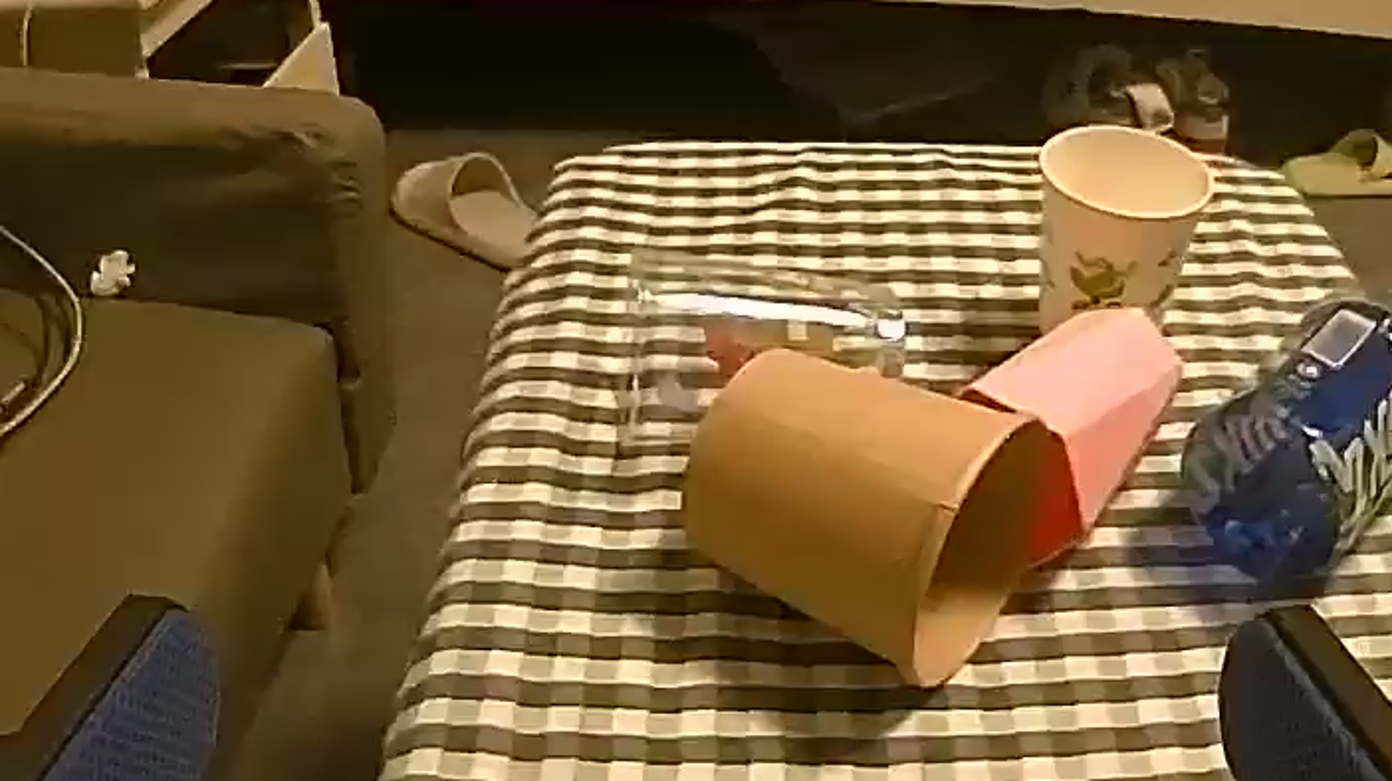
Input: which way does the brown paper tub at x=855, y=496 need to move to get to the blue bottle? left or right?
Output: Right
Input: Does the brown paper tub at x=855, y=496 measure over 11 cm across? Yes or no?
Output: No
